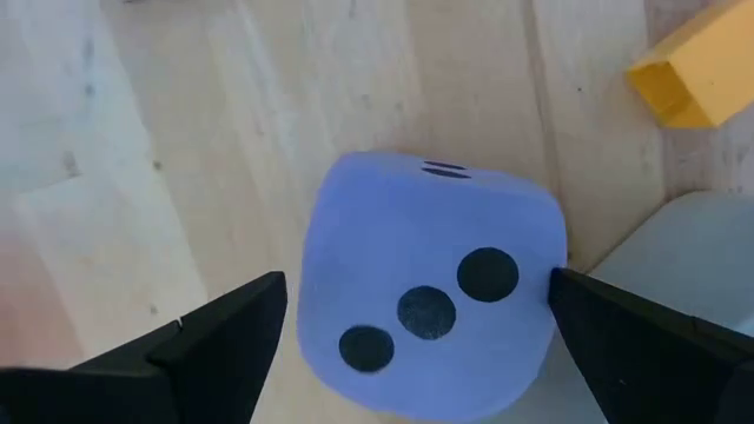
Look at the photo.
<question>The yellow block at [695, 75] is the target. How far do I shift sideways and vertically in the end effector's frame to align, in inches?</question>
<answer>3.9 to the right, then 2.2 up</answer>
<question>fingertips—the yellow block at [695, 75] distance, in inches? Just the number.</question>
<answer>4.8</answer>
